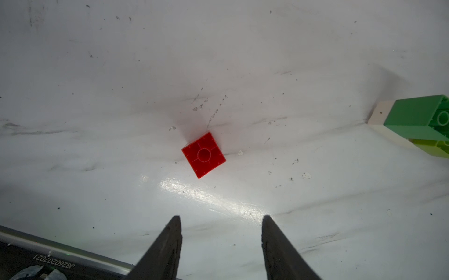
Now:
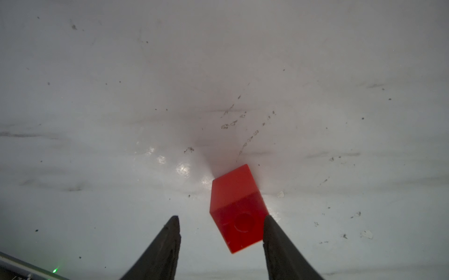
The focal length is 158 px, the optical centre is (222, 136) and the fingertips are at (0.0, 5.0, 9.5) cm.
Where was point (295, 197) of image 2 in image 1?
[250, 154]
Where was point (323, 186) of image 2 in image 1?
[268, 142]
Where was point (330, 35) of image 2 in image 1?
[251, 45]
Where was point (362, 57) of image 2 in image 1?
[273, 56]
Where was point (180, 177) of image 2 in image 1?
[168, 149]
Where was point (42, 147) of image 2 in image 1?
[66, 139]
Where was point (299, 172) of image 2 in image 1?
[249, 134]
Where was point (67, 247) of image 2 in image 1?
[83, 219]
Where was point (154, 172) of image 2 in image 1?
[148, 147]
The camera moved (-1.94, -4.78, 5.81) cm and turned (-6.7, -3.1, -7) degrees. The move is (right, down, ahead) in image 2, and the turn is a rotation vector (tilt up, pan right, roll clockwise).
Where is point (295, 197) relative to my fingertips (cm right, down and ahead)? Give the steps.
In image 1: (250, 154)
Lens distortion: small
Without the rotation = (250, 154) rotated by (6.7, 3.1, 7) degrees = (257, 139)
Shift in y = 139 - 197 = -58 px
Pixels from centre = 139 - 136 = 3 px
Depth = (focal length * move down - pixels from centre * move ahead) / shift = (158 * (-4.78) - 3 * 5.81) / (-58) = (-755.24 - 17.43) / (-58) = -772.67 / (-58) = 13.3 cm
Right of the camera ≈ 6.1 cm
Down from the camera ≈ 4.8 cm
From the fingertips = (right, down, depth) - fingertips = (6.1, 4.8, 13.3) - (0.0, 5.0, 9.5) = (6.1, -0.2, 3.8) cm
If I closed now, would that point be between the fingertips? no
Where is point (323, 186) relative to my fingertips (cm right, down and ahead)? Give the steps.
In image 1: (268, 142)
Lens distortion: small
Without the rotation = (268, 142) rotated by (6.7, 3.1, 7) degrees = (277, 130)
Shift in y = 130 - 186 = -56 px
Pixels from centre = 130 - 136 = -6 px
Depth = (focal length * move down - pixels from centre * move ahead) / shift = (158 * (-4.78) - (-6) * 5.81) / (-56) = (-755.24 - (-34.86)) / (-56) = -720.38 / (-56) = 12.9 cm
Right of the camera ≈ 8.3 cm
Down from the camera ≈ 3.8 cm
From the fingertips = (right, down, depth) - fingertips = (8.3, 3.8, 12.9) - (0.0, 5.0, 9.5) = (8.3, -1.2, 3.4) cm
If I closed now, would that point be between the fingertips? no
